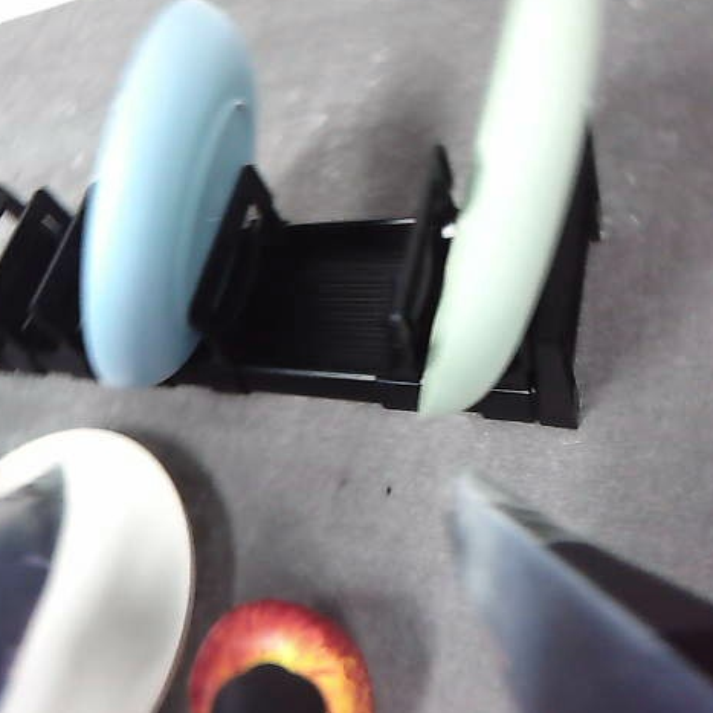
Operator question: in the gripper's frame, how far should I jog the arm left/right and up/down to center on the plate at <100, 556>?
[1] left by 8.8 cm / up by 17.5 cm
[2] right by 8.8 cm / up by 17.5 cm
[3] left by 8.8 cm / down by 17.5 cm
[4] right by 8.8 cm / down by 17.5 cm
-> 3
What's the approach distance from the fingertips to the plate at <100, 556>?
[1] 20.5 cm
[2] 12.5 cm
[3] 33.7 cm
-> 1
